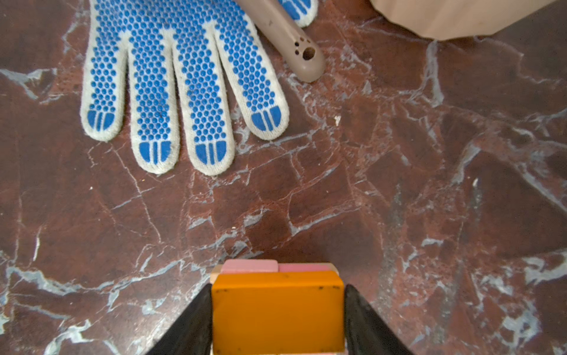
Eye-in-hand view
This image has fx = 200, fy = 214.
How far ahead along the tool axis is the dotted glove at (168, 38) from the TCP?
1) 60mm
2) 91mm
2)
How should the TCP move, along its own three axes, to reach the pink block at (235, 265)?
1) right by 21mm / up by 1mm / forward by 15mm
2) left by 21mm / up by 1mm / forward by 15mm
2)
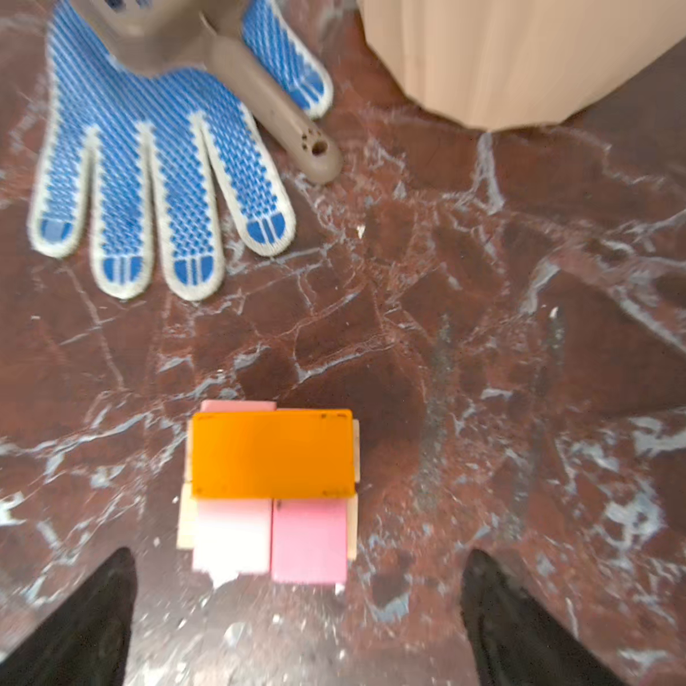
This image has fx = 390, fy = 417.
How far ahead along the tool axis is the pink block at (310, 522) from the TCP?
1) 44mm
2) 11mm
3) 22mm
1)
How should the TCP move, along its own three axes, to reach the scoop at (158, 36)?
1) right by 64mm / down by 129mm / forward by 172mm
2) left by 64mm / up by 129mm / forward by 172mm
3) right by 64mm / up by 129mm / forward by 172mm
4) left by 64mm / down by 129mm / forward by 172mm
2)
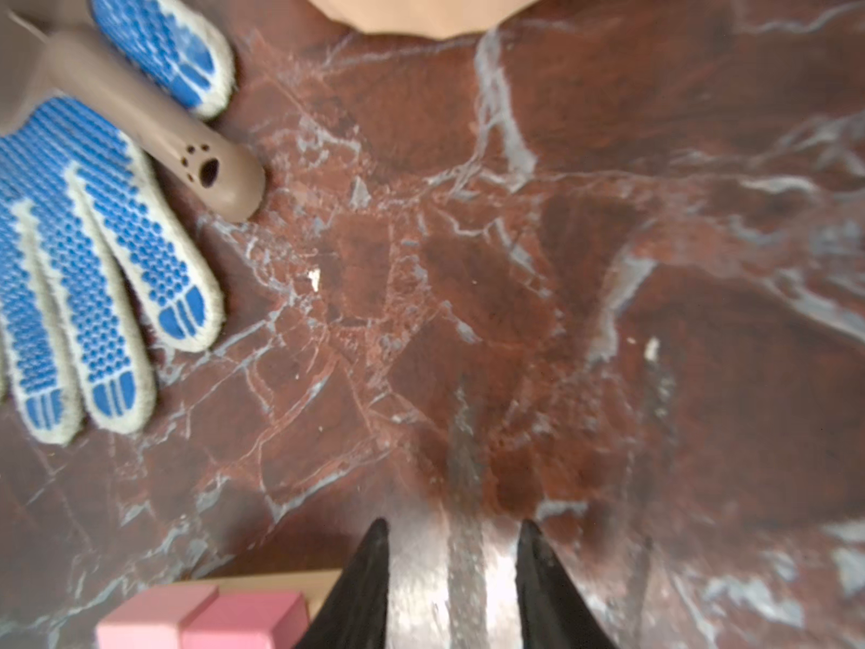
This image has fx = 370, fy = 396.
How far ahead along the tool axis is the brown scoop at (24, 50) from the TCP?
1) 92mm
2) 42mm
1)
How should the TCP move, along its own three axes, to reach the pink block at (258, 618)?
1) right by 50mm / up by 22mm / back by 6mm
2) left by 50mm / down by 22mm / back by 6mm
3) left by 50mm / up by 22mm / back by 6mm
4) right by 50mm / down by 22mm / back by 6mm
2)
